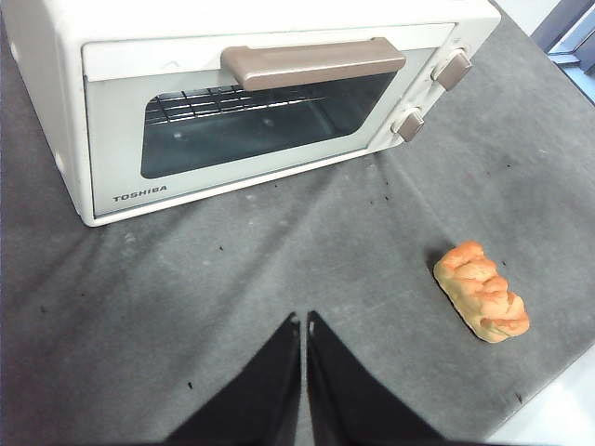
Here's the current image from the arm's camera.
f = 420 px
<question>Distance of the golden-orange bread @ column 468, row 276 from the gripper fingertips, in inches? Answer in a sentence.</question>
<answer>The distance from the fingertips to the golden-orange bread @ column 468, row 276 is 13.4 in.</answer>
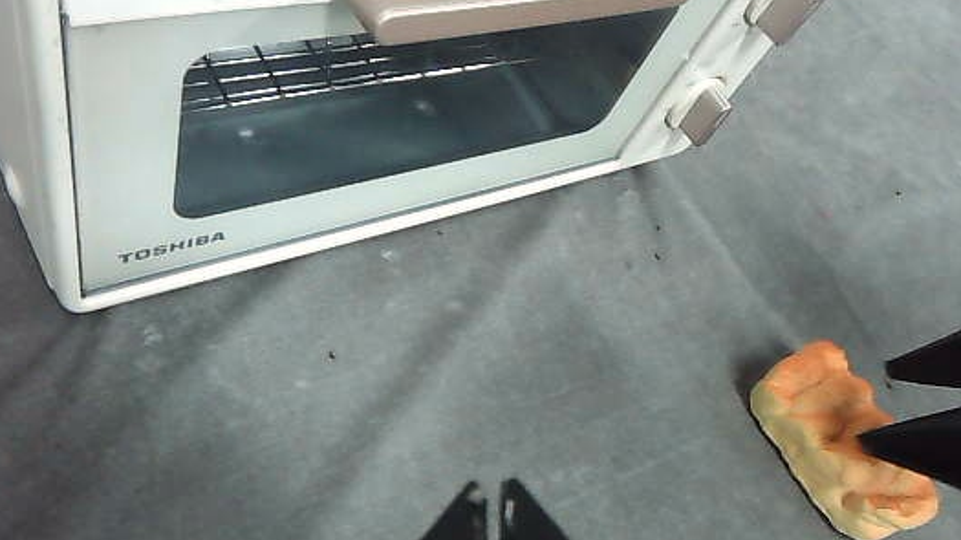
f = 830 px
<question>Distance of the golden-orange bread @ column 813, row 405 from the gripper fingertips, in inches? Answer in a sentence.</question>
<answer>The distance from the fingertips to the golden-orange bread @ column 813, row 405 is 13.5 in.</answer>
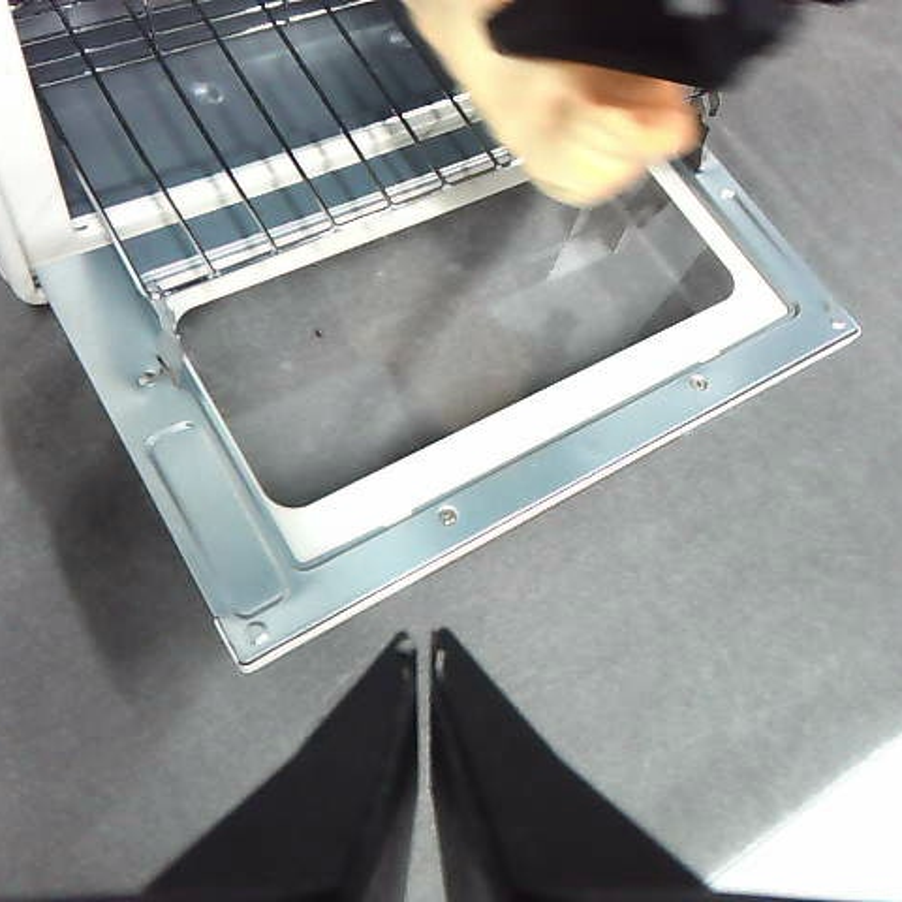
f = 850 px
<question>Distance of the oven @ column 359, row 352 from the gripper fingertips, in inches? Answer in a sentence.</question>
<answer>The distance from the fingertips to the oven @ column 359, row 352 is 9.7 in.</answer>
